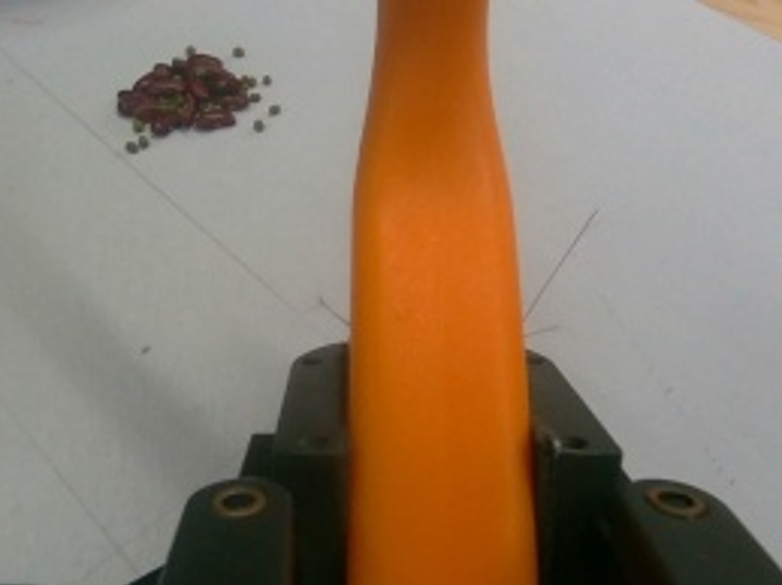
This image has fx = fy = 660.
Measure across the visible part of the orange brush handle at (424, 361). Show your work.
Actual size ≈ 2.3 cm
Edges: (351, 361), (523, 361)
Apparent size = 523 - 351 = 172 px
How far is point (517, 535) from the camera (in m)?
0.078
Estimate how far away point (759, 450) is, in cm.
21.1
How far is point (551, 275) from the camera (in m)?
0.245
